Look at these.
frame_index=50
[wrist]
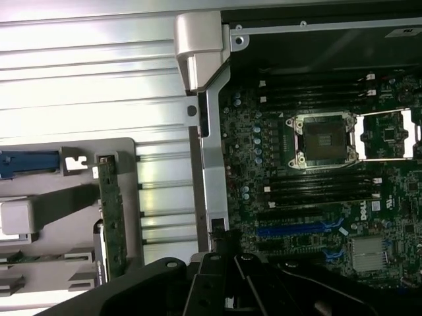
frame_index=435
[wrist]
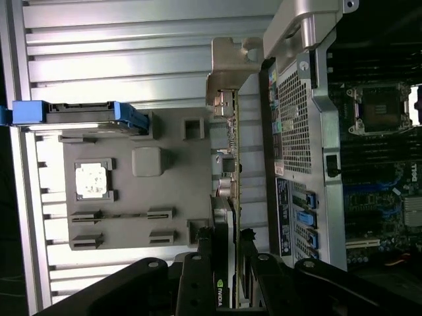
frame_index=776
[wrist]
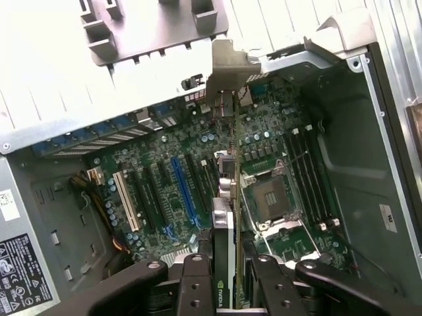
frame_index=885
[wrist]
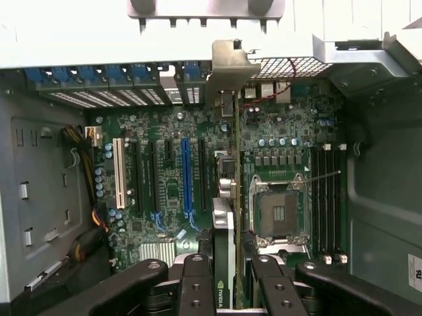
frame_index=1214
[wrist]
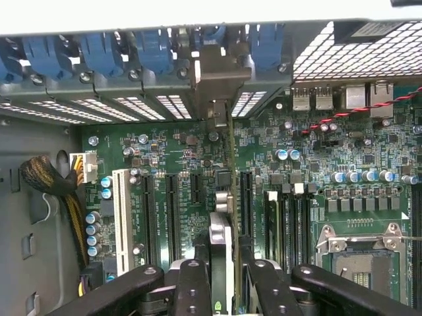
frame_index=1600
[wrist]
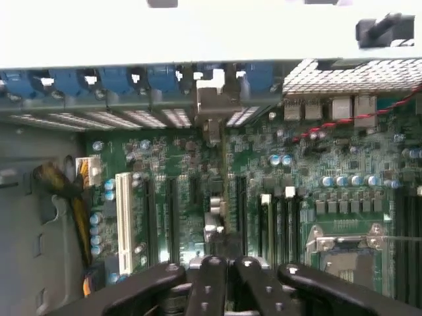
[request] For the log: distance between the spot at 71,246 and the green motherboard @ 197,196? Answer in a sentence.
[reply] The distance is about 4.4 in.
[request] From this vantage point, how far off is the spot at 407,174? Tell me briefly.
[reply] 9.2 in or so.
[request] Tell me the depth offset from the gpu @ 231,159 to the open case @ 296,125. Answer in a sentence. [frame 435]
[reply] It's 5.4 in deeper.
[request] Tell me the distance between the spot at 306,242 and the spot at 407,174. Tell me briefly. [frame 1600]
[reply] ~4.4 in
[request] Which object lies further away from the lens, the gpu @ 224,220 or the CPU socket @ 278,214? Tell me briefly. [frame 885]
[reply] Looks like the CPU socket.
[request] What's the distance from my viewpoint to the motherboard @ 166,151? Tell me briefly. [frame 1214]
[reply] About 8.5 in.
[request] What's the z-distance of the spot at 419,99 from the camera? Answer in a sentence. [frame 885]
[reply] I'd estimate 8.6 in.
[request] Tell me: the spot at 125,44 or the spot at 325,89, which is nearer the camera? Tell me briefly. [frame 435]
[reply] Going with the spot at 325,89.
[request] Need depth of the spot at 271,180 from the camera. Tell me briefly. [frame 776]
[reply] 14.9 in from the camera.
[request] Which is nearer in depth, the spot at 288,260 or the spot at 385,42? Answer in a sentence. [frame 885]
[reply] Pretty sure it's the spot at 385,42.
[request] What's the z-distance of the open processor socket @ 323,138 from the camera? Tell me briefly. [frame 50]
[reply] Roughly 13.7 in from the viewpoint.
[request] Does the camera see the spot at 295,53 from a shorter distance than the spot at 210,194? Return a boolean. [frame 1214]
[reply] true
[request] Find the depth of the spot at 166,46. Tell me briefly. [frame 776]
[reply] 15.1 in from the camera.
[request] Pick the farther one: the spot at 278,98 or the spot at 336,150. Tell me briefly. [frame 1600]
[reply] The spot at 336,150, I'd say.
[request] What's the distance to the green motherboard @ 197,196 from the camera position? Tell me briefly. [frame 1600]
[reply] Depth: 9.0 in.
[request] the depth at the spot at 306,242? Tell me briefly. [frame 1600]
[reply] 9.2 in, roughly.
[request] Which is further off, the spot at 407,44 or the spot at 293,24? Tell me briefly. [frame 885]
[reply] Looks like the spot at 293,24.
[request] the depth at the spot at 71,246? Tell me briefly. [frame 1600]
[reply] Maybe 8.4 in.
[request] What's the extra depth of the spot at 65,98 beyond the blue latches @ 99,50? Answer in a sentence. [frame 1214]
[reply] The spot at 65,98 sits 1.0 in further back.
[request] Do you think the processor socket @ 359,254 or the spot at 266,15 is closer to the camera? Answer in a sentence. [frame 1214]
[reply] The spot at 266,15 is closer to the camera.
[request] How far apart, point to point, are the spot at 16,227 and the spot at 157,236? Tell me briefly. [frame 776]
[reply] Close to 7.3 in.
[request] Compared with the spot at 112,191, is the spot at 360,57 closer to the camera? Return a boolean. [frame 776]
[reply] true
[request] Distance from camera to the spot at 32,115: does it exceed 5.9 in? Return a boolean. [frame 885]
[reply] true
